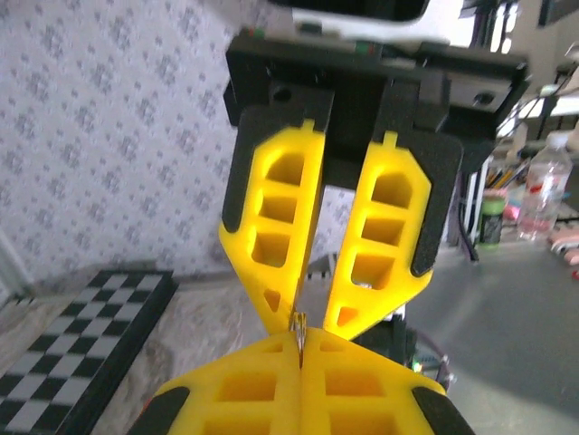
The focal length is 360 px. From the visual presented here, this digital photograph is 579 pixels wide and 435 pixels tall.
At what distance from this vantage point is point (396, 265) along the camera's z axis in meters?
0.097

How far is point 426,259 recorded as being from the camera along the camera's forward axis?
3.77 inches

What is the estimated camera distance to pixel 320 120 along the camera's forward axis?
10.6 cm

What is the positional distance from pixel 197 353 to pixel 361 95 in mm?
596

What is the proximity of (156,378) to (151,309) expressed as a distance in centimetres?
14.1

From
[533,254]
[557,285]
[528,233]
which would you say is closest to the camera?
[557,285]

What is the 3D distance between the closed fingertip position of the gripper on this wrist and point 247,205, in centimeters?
4.3

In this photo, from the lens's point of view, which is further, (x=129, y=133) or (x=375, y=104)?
(x=129, y=133)

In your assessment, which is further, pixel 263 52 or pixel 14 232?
pixel 14 232

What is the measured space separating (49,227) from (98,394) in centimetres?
41.8

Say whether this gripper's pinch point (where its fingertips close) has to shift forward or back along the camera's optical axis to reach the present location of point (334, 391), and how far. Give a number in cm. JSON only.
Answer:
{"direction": "back", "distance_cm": 2.1}

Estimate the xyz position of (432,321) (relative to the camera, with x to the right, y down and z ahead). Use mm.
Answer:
(242, 179, 615)

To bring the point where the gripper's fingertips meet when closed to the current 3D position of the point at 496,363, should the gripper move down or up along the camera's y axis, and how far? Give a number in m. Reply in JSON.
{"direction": "down", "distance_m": 0.185}

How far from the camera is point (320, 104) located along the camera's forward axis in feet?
0.354

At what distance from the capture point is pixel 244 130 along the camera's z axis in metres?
0.105

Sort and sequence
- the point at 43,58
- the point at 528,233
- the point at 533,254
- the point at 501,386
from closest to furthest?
the point at 501,386, the point at 43,58, the point at 533,254, the point at 528,233

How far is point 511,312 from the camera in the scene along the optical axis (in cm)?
61.0

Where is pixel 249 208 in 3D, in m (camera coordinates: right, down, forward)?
(-0.013, -0.003, 0.103)

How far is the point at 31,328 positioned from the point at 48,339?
0.412ft

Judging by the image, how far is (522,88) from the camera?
10.8 cm

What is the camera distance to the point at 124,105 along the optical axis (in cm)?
64.0

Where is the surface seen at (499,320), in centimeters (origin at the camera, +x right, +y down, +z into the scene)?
(35.0, 17.3, 59.8)

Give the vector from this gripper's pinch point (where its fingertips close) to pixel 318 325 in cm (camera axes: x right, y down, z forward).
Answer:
(4.3, 15.7, 54.2)

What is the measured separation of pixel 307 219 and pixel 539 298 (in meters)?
0.699

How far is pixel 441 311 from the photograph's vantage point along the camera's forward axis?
2.067ft

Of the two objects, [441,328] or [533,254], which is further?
[533,254]

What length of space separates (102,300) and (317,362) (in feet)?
2.421
